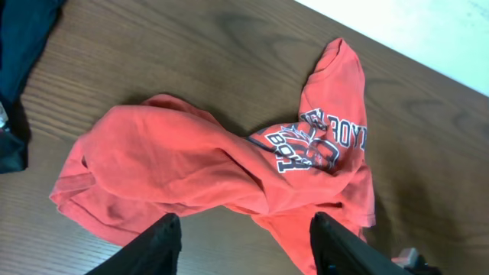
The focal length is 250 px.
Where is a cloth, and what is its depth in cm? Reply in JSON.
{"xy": [158, 163], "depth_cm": 31.2}
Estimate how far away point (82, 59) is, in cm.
34.5
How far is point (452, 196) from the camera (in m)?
0.502
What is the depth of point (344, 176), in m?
0.364
